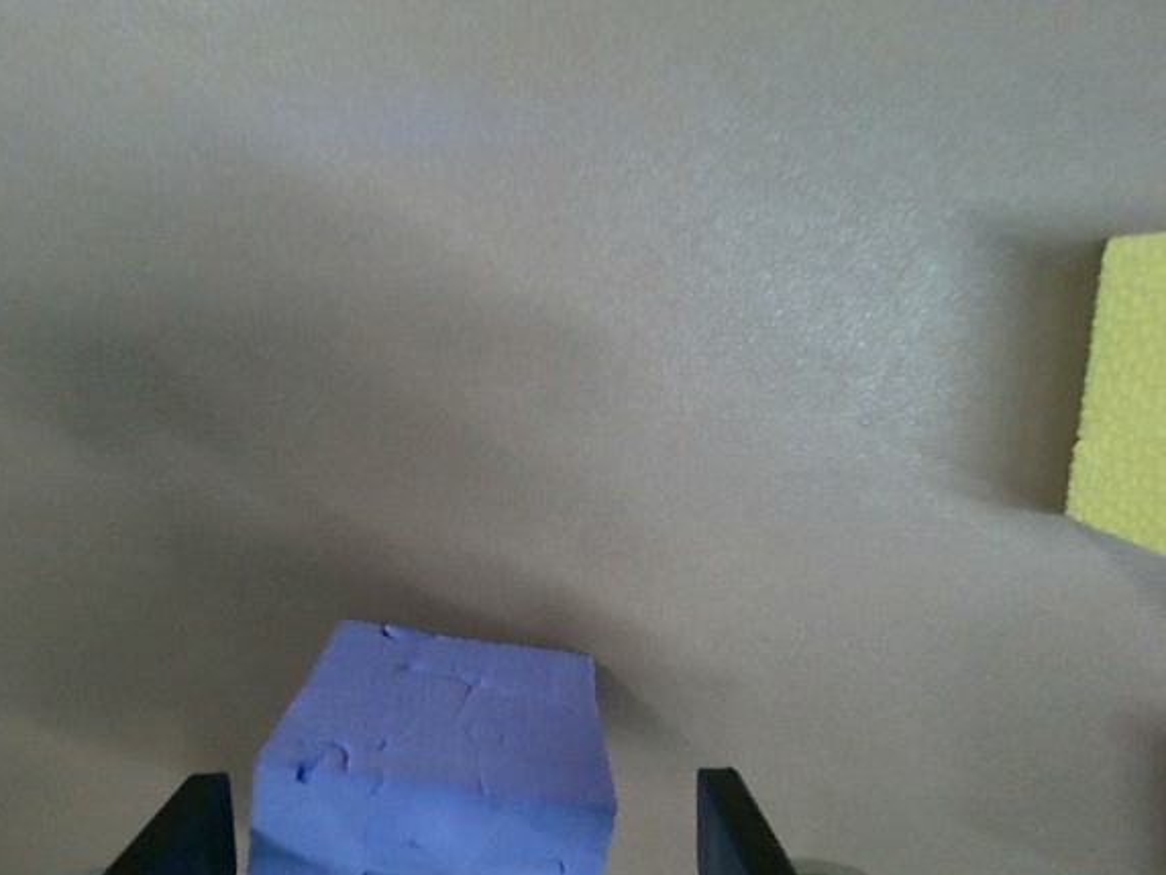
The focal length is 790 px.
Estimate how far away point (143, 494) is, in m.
0.18
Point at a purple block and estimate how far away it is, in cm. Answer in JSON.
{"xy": [435, 810], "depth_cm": 13.1}
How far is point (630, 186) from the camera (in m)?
0.16
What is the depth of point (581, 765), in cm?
14.3
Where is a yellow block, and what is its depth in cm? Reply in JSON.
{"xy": [1118, 470], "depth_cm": 16.0}
